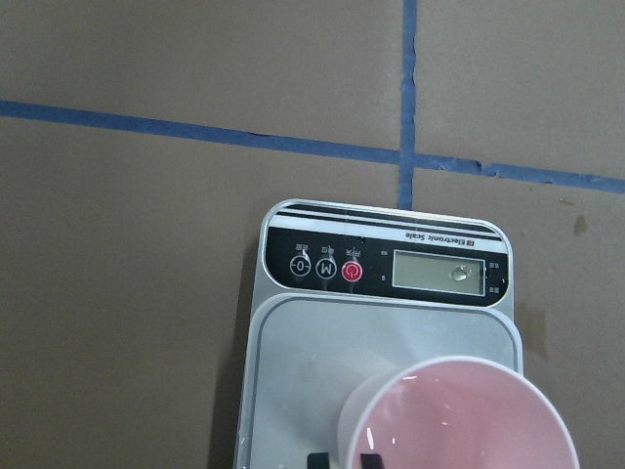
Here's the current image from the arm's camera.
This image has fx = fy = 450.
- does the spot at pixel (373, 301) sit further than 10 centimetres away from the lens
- yes
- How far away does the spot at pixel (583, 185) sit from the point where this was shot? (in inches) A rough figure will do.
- 12 inches
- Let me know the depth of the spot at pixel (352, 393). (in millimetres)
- 239 millimetres
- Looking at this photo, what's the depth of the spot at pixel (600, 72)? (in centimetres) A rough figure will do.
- 32 centimetres
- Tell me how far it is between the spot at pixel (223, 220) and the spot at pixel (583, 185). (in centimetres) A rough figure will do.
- 24 centimetres
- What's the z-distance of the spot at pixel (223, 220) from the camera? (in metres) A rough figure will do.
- 0.27 metres
